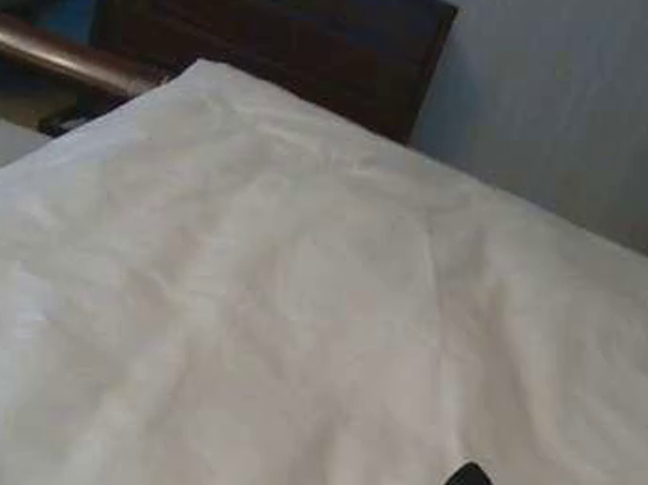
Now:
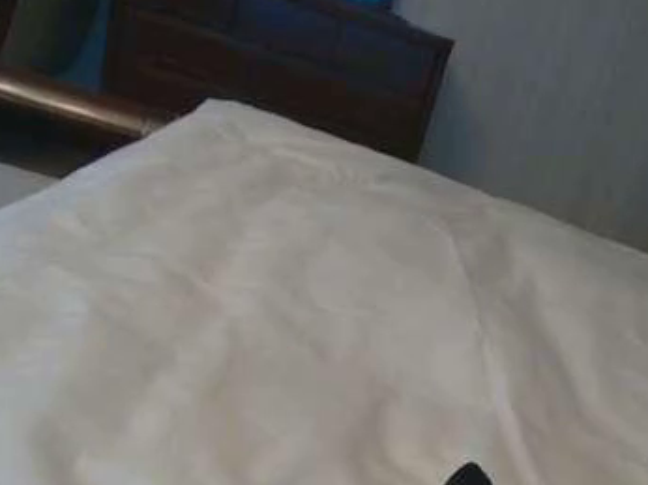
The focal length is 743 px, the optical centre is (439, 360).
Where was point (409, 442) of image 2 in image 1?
[351, 474]
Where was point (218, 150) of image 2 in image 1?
[200, 124]
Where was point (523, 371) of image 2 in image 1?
[478, 394]
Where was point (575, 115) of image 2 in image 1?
[577, 91]
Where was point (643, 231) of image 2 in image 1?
[634, 214]
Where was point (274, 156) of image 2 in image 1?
[258, 132]
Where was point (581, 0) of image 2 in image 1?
out of view
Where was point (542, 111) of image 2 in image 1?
[543, 85]
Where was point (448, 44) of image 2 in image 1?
[452, 10]
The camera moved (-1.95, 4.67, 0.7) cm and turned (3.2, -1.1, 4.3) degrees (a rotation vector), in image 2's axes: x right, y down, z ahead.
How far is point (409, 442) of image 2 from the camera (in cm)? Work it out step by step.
Same point in image 1: (351, 474)
Lens distortion: small
Corrected for the turn = (351, 474) rotated by (-3.2, 1.1, -4.3) degrees = (375, 522)
Disparity in y = 522 - 442 = 80 px
Pixels from centre = 522 - 360 = 162 px
Depth = (focal length * move down - pixels from centre * move ahead) / disparity = (743 * 4.67 - 162 * 0.7) / 80 = (3469.81 - 113.4) / 80 = 3356.41 / 80 = 42.0 cm
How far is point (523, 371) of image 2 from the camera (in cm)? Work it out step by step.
Same point in image 1: (478, 394)
Lens distortion: small
Corrected for the turn = (478, 394) rotated by (-3.2, 1.1, -4.3) degrees = (497, 432)
Disparity in y = 432 - 371 = 61 px
Pixels from centre = 432 - 360 = 72 px
Depth = (focal length * move down - pixels from centre * move ahead) / disparity = (743 * 4.67 - 72 * 0.7) / 61 = (3469.81 - 50.4) / 61 = 3419.41 / 61 = 56.1 cm
